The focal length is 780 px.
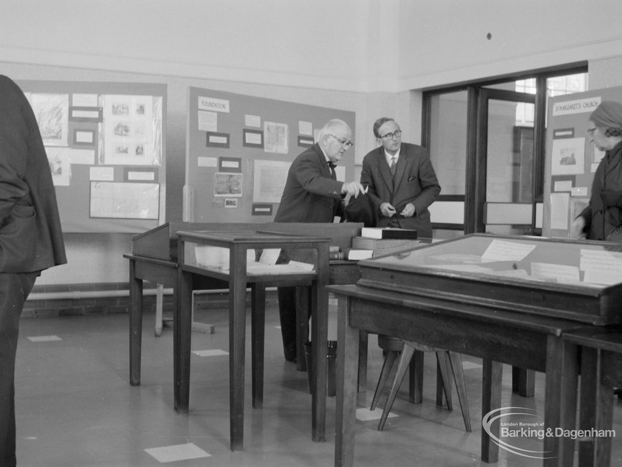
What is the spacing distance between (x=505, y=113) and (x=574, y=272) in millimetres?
5372

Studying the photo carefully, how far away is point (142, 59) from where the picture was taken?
6.98 meters

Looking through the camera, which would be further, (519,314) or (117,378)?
(117,378)

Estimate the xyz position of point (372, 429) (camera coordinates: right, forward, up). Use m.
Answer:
(0.28, 3.49, -0.88)

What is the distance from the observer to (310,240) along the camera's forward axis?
337 centimetres

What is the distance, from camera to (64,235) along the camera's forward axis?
690cm

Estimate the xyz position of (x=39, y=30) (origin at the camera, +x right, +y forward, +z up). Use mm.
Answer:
(-2288, 6556, 1709)

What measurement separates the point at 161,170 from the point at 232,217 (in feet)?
2.44

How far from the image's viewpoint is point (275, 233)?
3752 mm

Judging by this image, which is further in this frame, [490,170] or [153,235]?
[490,170]

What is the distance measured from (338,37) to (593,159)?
11.3 ft

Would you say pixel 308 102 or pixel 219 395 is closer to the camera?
pixel 219 395

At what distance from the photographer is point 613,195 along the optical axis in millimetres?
3909

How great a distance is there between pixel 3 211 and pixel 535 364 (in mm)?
1678

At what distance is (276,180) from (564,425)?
208 inches

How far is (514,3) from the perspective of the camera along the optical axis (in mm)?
6643

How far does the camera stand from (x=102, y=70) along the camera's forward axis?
22.4 feet

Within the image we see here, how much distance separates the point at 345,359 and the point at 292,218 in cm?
224

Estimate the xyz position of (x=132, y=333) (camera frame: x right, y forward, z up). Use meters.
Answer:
(-0.99, 4.31, -0.55)

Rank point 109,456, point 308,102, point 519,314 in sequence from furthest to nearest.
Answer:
point 308,102 → point 109,456 → point 519,314

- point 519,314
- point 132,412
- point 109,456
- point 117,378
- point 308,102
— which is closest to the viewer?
point 519,314

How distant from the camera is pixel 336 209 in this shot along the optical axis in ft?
16.4

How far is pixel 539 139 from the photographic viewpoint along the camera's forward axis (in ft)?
21.9
